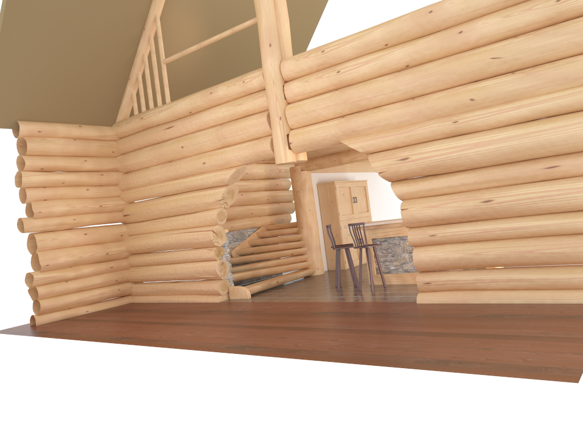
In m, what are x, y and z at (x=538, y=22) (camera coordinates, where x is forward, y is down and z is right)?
(6.74, -2.62, 3.29)

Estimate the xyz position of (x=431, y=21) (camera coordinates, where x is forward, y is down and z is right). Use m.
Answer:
(7.55, -2.94, 2.09)

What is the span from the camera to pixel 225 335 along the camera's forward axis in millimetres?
7357

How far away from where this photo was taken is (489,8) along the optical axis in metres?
7.10

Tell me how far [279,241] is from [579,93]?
27.2 ft

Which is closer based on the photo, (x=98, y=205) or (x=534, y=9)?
(x=534, y=9)

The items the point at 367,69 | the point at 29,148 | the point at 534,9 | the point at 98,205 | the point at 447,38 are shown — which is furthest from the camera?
the point at 98,205

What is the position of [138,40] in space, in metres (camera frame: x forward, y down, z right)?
(11.70, -4.12, -3.56)

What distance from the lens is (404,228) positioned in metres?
9.81

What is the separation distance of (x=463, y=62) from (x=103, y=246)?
8.94m

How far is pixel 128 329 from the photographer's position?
8.88 m

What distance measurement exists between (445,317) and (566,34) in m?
3.96

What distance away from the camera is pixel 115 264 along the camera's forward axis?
40.2 feet

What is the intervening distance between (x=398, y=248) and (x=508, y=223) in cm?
309

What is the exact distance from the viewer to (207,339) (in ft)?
23.7

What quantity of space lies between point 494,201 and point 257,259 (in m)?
6.90

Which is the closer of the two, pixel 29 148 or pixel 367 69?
pixel 367 69

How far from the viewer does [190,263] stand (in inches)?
442

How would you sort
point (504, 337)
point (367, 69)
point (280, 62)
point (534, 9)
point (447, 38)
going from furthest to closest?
point (280, 62), point (367, 69), point (447, 38), point (534, 9), point (504, 337)

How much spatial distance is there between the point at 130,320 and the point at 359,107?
5.91 metres

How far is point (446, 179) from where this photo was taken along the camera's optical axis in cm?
763

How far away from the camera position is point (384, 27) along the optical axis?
7.98 metres

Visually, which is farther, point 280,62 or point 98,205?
point 98,205
